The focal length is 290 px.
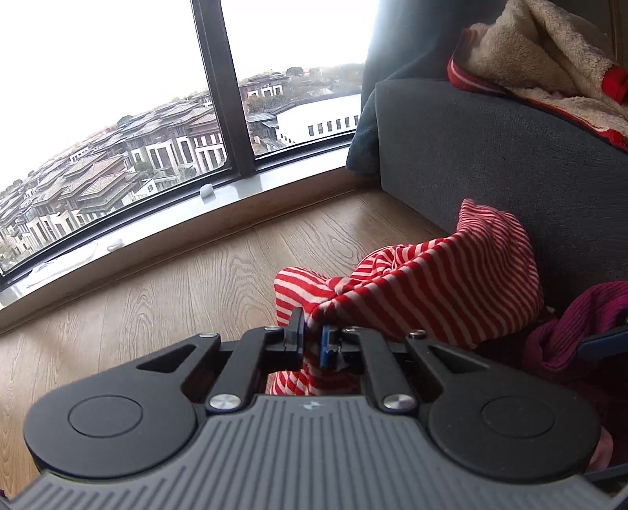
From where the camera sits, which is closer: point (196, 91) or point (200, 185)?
point (196, 91)

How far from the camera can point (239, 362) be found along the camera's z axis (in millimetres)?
76

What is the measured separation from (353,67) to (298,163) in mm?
307

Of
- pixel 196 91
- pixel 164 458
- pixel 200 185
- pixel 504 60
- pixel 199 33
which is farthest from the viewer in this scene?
pixel 200 185

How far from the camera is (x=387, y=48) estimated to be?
0.469 metres

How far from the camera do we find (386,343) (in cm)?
9.2

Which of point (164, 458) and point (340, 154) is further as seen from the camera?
point (340, 154)

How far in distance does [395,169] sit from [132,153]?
1.931 feet

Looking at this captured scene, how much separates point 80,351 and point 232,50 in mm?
693

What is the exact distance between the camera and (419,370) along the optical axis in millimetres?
76

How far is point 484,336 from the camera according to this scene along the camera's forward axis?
0.558ft

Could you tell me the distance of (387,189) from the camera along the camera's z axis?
58.7 centimetres

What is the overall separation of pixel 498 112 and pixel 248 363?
369 millimetres

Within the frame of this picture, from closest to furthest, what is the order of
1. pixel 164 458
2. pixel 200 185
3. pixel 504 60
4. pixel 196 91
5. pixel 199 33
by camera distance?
pixel 164 458 < pixel 504 60 < pixel 199 33 < pixel 196 91 < pixel 200 185

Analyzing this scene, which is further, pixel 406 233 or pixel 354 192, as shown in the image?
pixel 354 192

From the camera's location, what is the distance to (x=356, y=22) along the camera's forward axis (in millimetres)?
585

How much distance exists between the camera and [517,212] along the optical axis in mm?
304

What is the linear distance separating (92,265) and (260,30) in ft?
2.143

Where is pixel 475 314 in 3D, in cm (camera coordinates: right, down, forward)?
(11.0, 4.5, 17.4)

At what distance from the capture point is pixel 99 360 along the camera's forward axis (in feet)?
1.220

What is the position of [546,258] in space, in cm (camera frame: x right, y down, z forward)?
(28.3, 1.3, 27.4)

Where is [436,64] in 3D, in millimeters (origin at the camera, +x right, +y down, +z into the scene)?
(224, -334, 423)

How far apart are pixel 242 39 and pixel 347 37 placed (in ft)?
0.886
